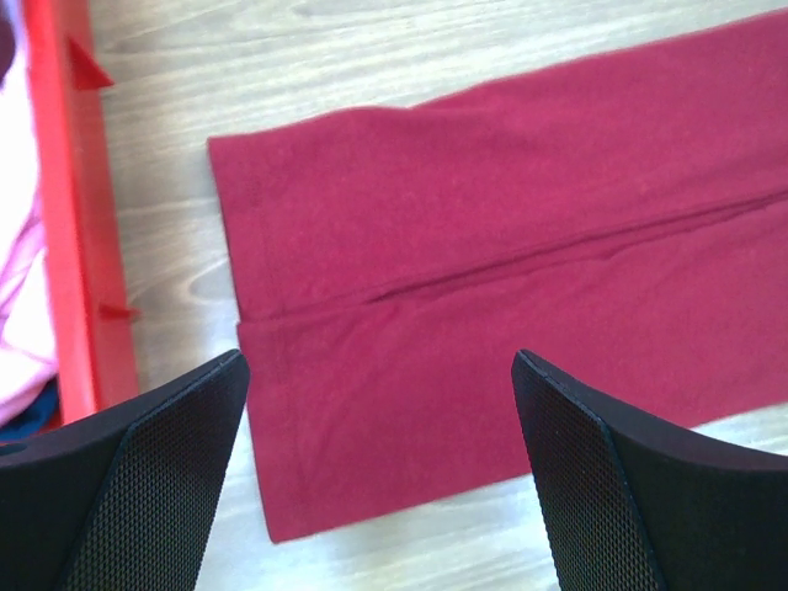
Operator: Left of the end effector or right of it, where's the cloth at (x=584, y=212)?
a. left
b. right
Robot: b. right
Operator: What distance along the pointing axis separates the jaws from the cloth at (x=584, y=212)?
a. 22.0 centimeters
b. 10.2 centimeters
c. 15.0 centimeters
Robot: c. 15.0 centimeters
